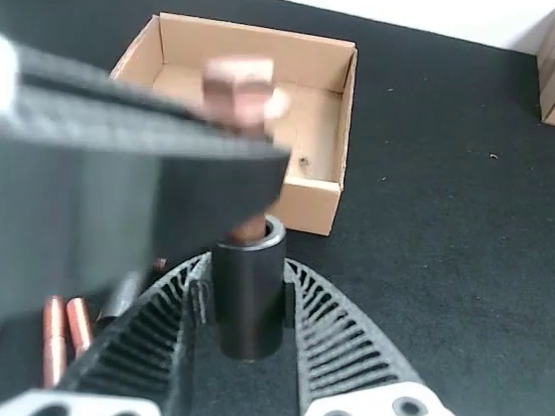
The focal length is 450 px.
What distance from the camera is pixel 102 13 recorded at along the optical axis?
45.8 cm

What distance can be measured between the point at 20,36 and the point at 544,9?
486mm

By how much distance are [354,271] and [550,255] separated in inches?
4.86

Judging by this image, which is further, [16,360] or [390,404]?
[16,360]

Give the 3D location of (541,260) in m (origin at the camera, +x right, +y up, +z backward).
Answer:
(0.160, -0.032, -0.284)

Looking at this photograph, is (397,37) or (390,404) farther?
(397,37)

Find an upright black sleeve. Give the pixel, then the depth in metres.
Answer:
(249, 300), 0.116 metres

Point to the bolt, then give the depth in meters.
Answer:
(241,91), 0.088 meters

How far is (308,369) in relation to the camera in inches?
3.57

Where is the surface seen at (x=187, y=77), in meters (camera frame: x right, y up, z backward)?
(-0.076, 0.109, -0.372)

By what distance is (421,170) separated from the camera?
33.2cm

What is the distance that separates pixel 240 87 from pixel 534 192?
0.301 meters

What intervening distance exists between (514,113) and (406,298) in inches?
8.71

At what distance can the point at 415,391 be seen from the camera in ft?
0.266

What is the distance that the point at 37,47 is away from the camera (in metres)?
0.407

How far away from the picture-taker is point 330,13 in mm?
492

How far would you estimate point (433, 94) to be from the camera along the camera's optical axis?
39.9cm

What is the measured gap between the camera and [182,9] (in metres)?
0.475

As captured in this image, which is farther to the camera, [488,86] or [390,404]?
[488,86]
